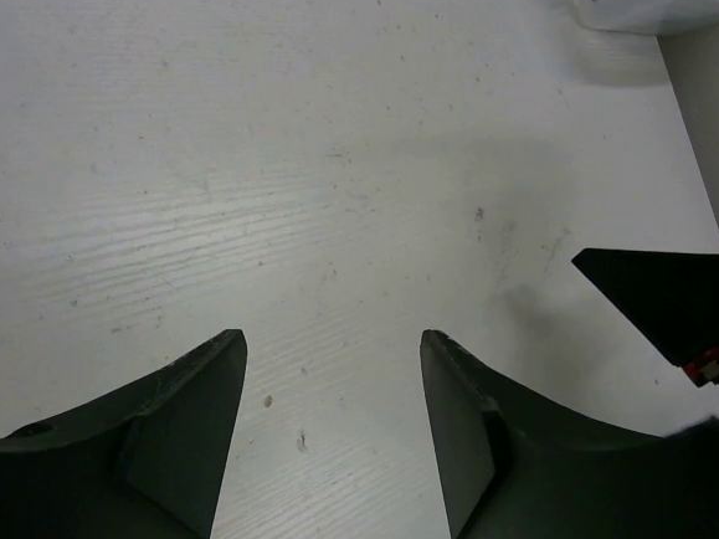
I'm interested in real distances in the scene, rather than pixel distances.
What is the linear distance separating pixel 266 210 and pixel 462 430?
18.6cm

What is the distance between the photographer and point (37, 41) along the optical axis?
0.213 m

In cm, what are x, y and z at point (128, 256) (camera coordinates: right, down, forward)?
(-10.5, -0.6, 21.6)

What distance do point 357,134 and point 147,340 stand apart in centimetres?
17.2

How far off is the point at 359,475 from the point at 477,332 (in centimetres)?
12.4

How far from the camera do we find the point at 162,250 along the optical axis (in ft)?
0.736

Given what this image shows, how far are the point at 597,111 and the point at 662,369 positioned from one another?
0.807ft

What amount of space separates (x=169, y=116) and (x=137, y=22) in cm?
4.9

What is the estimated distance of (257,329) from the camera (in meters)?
0.242

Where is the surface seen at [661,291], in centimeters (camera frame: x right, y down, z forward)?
(16.8, 1.2, 27.1)

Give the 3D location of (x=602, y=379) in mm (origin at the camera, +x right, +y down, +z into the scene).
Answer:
(196, 89, 391)

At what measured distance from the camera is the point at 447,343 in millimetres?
127

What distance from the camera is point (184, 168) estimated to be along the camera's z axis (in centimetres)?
23.8

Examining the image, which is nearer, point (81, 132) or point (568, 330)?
point (81, 132)

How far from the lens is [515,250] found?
0.361m

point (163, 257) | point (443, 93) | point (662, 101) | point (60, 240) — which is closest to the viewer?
point (60, 240)

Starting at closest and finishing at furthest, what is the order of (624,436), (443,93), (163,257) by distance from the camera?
(624,436) < (163,257) < (443,93)

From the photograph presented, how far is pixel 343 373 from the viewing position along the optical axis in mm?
264

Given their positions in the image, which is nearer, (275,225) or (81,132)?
(81,132)

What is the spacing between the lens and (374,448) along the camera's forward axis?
265mm

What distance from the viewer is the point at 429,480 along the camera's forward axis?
281mm

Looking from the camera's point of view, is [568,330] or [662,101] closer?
[568,330]

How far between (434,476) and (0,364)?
22.7 centimetres
